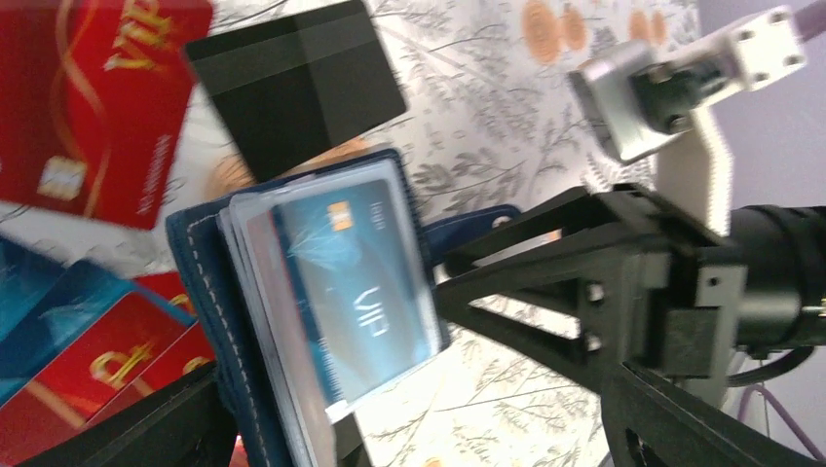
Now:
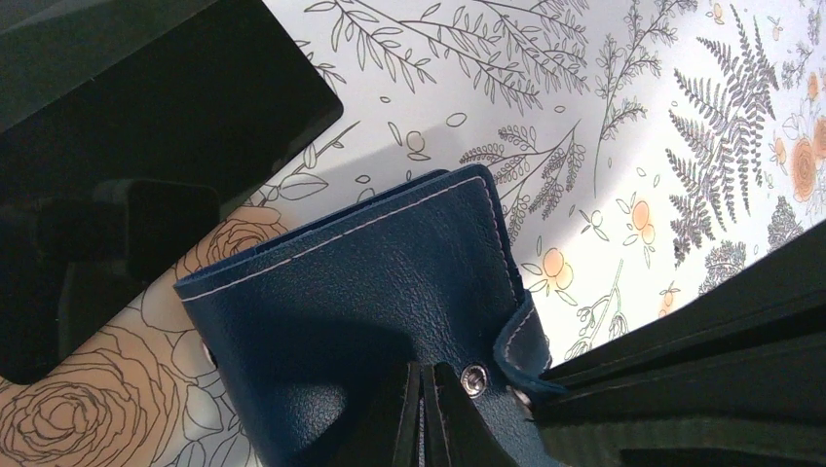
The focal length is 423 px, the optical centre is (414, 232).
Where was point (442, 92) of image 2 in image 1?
[455, 118]
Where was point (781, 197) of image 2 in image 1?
hidden
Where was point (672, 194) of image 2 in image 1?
hidden
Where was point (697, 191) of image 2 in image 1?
hidden
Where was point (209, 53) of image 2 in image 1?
[358, 63]
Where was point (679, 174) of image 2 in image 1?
hidden
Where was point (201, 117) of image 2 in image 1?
[348, 89]
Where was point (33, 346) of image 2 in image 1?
[259, 163]
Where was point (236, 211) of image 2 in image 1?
[350, 138]
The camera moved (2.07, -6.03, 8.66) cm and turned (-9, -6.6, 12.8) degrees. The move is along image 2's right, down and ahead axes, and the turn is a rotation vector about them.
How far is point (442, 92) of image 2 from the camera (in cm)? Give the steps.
In image 1: (455, 118)
Lens distortion: small
Without the rotation = (455, 118) rotated by (9, 6.6, -12.8) degrees = (472, 28)
Parallax in y = 28 - 92 = -64 px
Pixels from centre = 28 - 232 = -204 px
Depth = (focal length · move down - pixels from centre · move ahead) / parallax = (423 · (-6.03) - (-204) · 8.66) / (-64) = (-2550.69 - (-1766.64)) / (-64) = -784.05 / (-64) = 12.3 cm
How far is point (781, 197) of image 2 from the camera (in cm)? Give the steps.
In image 1: hidden, so can't triangulate
Depth by eye ≈ 25.7 cm
